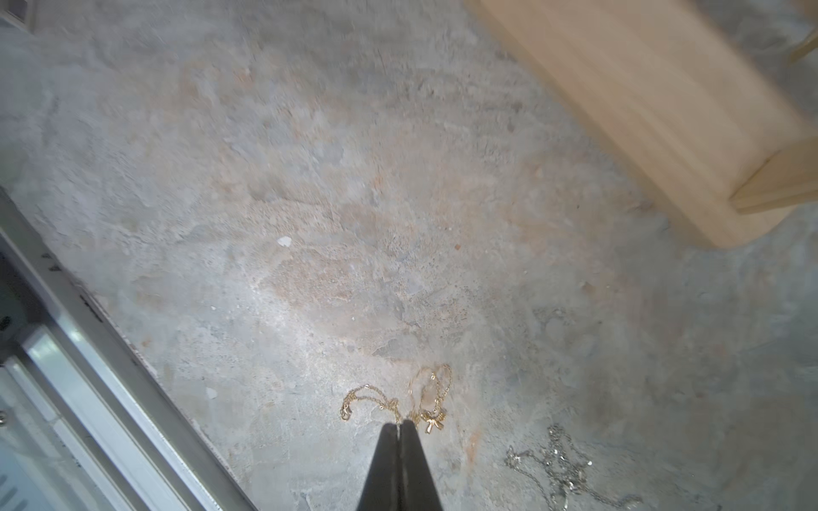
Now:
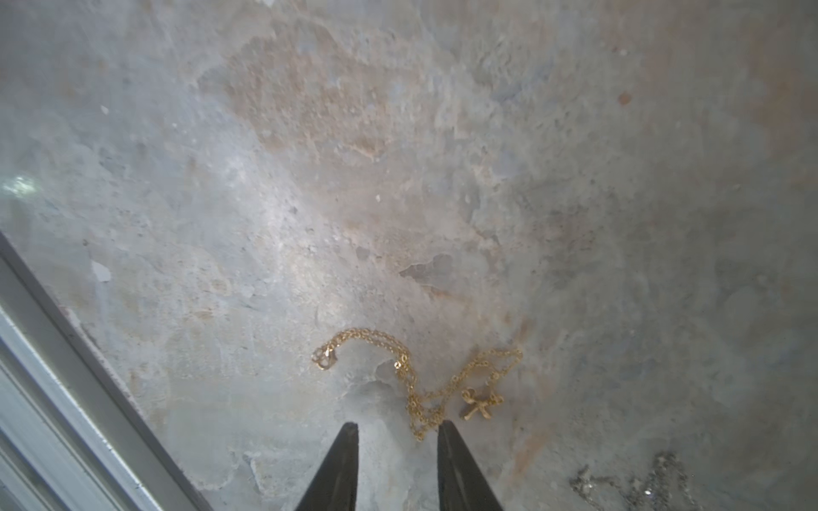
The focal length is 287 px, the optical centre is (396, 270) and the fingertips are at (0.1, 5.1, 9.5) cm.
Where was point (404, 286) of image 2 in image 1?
[376, 361]
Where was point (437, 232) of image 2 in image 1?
[387, 328]
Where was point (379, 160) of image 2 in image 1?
[350, 300]
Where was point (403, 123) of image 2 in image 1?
[358, 281]
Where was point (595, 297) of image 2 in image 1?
[477, 342]
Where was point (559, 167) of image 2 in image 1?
[437, 283]
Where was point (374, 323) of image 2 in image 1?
[364, 385]
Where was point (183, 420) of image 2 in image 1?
[261, 477]
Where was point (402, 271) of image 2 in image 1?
[373, 353]
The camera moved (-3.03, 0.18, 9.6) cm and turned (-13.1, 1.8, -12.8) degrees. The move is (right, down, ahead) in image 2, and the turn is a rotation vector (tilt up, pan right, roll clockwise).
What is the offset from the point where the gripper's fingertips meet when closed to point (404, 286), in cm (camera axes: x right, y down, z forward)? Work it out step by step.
Match in image 1: (376, 361)
Lens distortion: small, but non-square pixels can throw off triangulation
Estimated depth: about 10.7 cm
Right of the camera = (x - centre x) * depth / focal length = (404 - 396) * 10.7 / 287 = 0.3 cm
Down from the camera = (y - centre y) * depth / focal length = (286 - 270) * 10.7 / 287 = 0.6 cm
From the fingertips = (right, down, depth) - fingertips = (0.3, 0.6, 10.7) - (0.1, 5.1, 9.5) = (0.2, -4.5, 1.2) cm
Would closing now pinch that exact spot? no
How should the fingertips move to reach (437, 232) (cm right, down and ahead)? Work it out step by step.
Match in image 1: (387, 328)
Lens distortion: small
With the camera's turn undone = (387, 328) rotated by (13.1, -1.8, 12.8) degrees = (373, 258)
Disparity in x = 373 - 437 = -64 px
Pixels from centre = 373 - 396 = -23 px
Depth = (focal length * move right - pixels from centre * move ahead) / disparity = (287 * (-3.03) - (-23) * 9.6) / (-64) = (-869.61 - (-220.8)) / (-64) = -648.81 / (-64) = 10.1 cm
Right of the camera = (x - centre x) * depth / focal length = (437 - 396) * 10.1 / 287 = 1.4 cm
Down from the camera = (y - centre y) * depth / focal length = (232 - 270) * 10.1 / 287 = -1.3 cm
From the fingertips = (right, down, depth) - fingertips = (1.4, -1.3, 10.1) - (0.1, 5.1, 9.5) = (1.3, -6.4, 0.6) cm
Would closing now pinch that exact spot? no
